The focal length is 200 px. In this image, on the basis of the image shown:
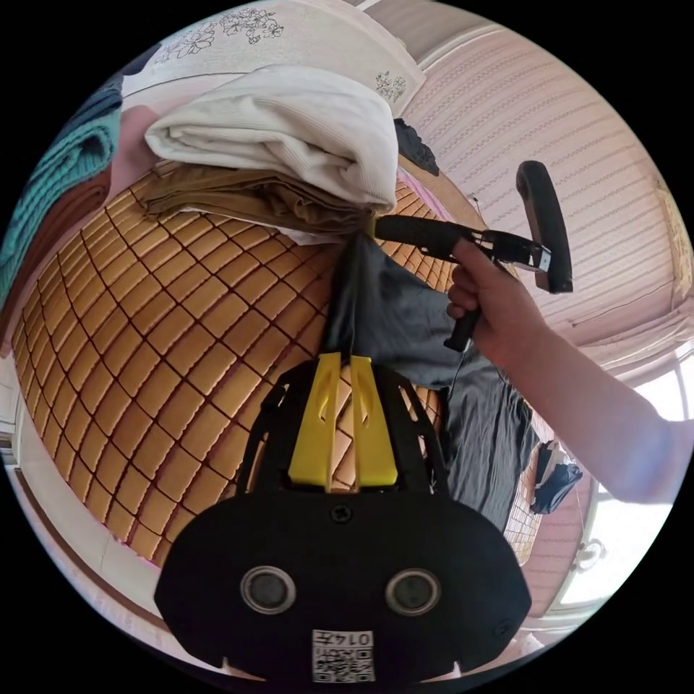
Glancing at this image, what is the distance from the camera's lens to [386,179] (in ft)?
0.561

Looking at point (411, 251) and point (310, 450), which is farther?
point (411, 251)

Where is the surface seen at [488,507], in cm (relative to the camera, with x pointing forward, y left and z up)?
(30.9, -30.8, -33.7)

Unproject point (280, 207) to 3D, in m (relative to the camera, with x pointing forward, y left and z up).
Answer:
(0.161, 0.067, 0.143)

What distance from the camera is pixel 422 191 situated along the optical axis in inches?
21.65

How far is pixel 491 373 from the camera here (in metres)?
0.410

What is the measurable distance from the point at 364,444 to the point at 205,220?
0.256 meters

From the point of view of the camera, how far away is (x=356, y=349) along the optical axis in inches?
8.45

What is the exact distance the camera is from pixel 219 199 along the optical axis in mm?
137

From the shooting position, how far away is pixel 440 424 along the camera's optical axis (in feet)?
0.888

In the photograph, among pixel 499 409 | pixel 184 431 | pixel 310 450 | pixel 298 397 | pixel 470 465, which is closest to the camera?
pixel 310 450

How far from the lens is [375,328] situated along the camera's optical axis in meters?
0.241

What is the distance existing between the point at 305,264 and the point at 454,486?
37.9cm

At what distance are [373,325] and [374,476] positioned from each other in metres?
0.195

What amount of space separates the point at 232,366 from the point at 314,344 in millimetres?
78

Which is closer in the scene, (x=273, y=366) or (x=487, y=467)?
(x=273, y=366)

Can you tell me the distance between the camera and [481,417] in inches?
13.47

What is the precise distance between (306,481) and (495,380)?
0.520m

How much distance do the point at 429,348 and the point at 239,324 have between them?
252 millimetres

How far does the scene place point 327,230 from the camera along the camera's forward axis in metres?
0.200

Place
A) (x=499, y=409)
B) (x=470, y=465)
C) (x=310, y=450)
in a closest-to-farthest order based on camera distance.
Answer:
(x=310, y=450) → (x=470, y=465) → (x=499, y=409)

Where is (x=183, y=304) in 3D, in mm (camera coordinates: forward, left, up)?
(138, 142, 43)

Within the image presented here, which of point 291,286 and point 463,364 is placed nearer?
point 291,286
